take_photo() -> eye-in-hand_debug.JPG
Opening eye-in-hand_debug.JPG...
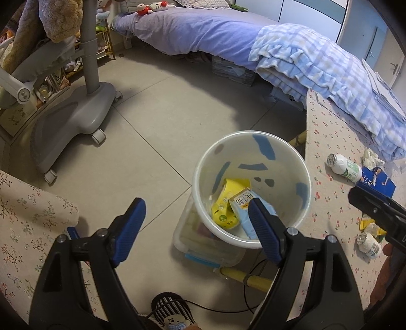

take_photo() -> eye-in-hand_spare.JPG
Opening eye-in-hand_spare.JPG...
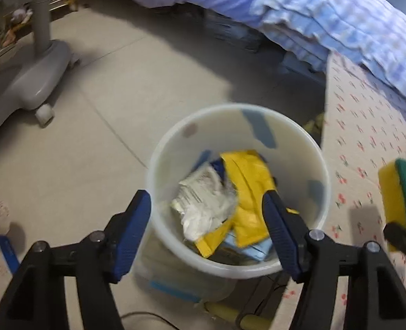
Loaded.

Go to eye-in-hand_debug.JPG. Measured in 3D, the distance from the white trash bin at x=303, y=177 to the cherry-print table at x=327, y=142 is 6.0 in.
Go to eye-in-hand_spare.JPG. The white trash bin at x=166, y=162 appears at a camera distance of 9.0 in.
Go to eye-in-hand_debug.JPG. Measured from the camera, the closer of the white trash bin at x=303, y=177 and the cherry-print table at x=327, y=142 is the white trash bin.
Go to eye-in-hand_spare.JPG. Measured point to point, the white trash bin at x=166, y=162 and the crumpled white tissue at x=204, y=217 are 3.0 in apart.
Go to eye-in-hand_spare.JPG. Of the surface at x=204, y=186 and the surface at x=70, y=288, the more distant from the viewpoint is the surface at x=70, y=288.
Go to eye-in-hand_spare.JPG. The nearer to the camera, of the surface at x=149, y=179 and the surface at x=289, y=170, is the surface at x=149, y=179.
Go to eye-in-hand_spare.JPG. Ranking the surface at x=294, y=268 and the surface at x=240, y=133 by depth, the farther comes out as the surface at x=240, y=133.
